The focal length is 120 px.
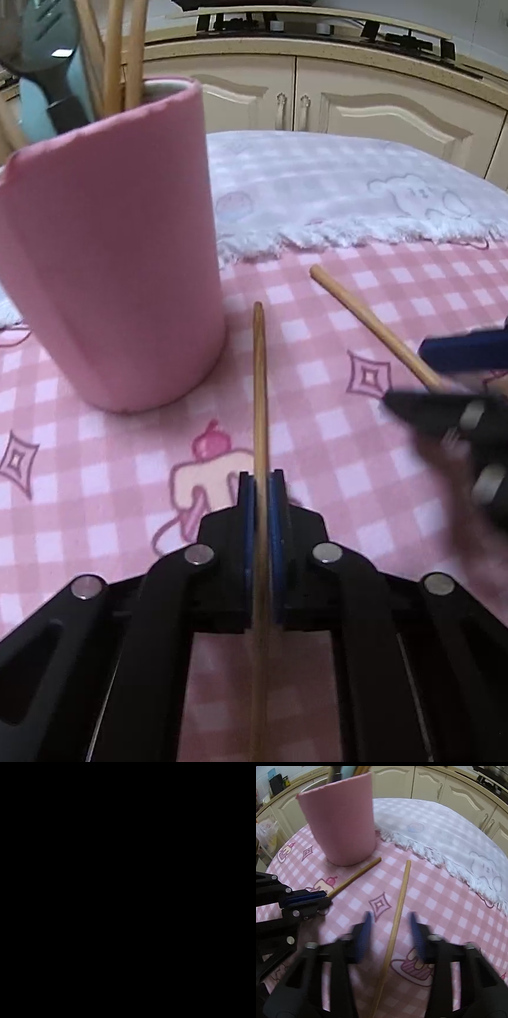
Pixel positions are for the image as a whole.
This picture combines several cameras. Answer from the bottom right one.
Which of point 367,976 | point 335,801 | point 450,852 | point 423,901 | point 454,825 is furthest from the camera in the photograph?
point 454,825

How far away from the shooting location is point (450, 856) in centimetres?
15.0

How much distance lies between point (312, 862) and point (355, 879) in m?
0.083

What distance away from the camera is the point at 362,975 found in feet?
0.333

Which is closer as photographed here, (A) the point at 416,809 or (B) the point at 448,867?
(B) the point at 448,867

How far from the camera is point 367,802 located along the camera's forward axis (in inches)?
3.70

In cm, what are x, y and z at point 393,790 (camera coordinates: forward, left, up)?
(78.8, -8.3, 90.7)

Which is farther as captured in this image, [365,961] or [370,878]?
[370,878]

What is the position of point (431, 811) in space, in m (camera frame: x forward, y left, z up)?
(0.204, -0.106, 0.177)

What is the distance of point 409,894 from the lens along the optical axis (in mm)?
134

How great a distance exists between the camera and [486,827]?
371mm

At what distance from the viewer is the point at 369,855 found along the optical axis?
159 millimetres

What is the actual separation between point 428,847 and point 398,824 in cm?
7.2

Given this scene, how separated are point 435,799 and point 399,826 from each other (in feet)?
2.691

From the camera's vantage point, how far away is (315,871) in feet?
0.507

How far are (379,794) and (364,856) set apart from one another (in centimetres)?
103.1

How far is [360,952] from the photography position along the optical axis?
74 millimetres

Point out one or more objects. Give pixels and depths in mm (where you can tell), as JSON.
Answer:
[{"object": "plastic bag", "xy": [266, 830]}, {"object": "holder", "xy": [339, 822], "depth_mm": 93}]
